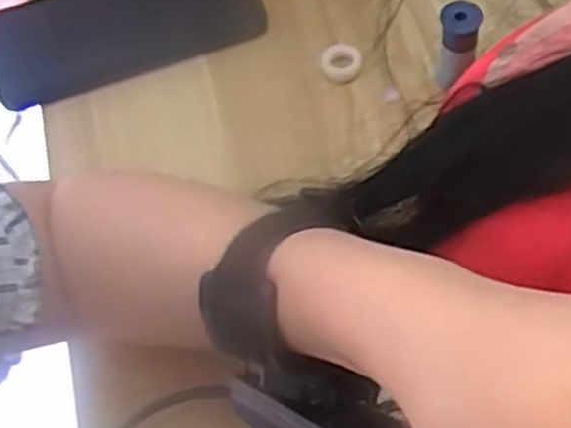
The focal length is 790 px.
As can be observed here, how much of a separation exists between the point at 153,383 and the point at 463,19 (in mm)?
242

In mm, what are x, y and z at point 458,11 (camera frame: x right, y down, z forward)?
(92, -107, 417)

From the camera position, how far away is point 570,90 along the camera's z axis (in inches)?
11.74

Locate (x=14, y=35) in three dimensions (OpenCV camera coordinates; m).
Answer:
(-0.162, -0.108, 0.508)

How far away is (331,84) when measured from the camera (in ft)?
1.54

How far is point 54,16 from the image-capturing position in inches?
20.21

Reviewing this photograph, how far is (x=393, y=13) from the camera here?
483mm

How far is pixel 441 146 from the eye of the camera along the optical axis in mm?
328

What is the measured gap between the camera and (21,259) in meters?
0.32

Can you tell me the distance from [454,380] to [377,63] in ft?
1.02

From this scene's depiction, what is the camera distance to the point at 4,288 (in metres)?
0.31

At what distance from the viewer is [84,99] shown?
495 mm

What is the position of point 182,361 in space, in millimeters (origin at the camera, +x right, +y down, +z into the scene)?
(-44, 65, 355)

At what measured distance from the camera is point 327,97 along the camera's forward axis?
47.1 cm

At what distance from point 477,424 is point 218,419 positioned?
22.2 cm
